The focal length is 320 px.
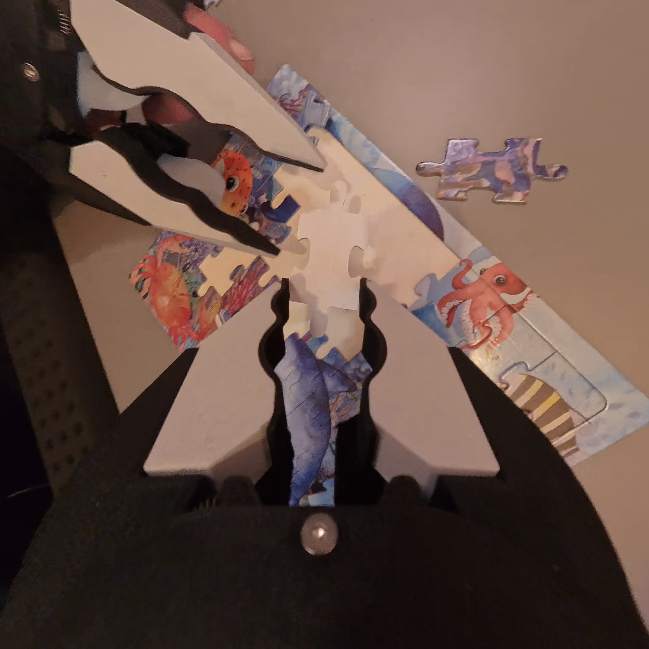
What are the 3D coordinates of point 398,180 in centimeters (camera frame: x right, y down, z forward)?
(4.5, -8.9, 19.4)

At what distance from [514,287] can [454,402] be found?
12.8cm

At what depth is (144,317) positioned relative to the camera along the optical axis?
0.915 ft

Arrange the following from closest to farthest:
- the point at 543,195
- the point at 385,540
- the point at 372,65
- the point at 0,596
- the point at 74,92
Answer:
the point at 385,540, the point at 74,92, the point at 543,195, the point at 372,65, the point at 0,596

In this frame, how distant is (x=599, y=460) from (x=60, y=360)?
1.330 feet

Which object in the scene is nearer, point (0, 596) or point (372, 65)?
point (372, 65)

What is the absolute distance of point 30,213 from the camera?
31.2cm

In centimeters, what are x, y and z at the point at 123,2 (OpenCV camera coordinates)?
(-6.8, -10.9, 10.3)

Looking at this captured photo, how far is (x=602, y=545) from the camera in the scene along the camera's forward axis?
0.176 ft

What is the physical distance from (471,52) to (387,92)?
4.9 centimetres

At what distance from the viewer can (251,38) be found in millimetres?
226

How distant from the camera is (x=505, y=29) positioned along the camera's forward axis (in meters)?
0.169

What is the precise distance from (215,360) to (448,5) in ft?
0.778

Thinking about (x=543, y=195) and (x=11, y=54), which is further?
(x=543, y=195)

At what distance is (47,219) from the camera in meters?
0.319

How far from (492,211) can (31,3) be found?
0.211 metres

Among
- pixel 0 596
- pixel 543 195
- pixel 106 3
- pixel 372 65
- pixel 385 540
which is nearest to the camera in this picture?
pixel 385 540

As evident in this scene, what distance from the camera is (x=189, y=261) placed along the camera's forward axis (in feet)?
0.844

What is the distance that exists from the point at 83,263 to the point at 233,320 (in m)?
0.294

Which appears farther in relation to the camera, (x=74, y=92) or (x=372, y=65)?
(x=372, y=65)

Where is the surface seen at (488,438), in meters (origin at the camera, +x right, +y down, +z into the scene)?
(0.035, 0.024, 0.069)

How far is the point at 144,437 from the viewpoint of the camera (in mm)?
68

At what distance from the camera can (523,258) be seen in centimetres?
17.2
